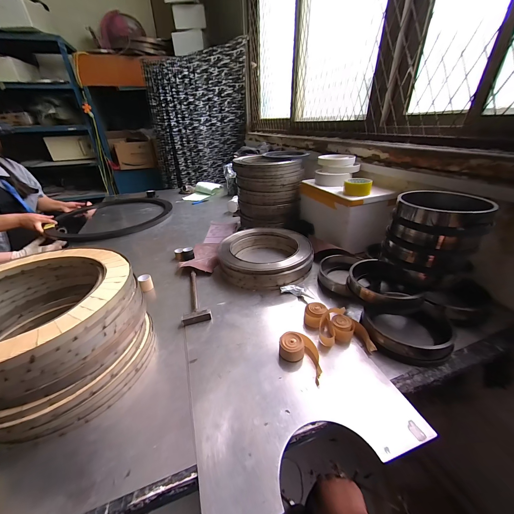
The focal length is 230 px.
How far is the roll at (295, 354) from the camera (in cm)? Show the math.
Edges: (279, 339), (322, 372)
Real size across the view ≈ 11.2 cm
Size in pixels = √((322 - 279)² + (372 - 339)²) = 54 px
Distance from the camera = focal length × real size / size in pixels = 230 × 11.2 / 54 = 47.7 cm
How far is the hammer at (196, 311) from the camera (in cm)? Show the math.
Edges: (191, 270), (205, 321)
Real size across the view ≈ 15.3 cm
Size in pixels = √((205 - 191)² + (321 - 270)²) = 53 px
Distance from the camera = focal length × real size / size in pixels = 230 × 15.3 / 53 = 66.4 cm
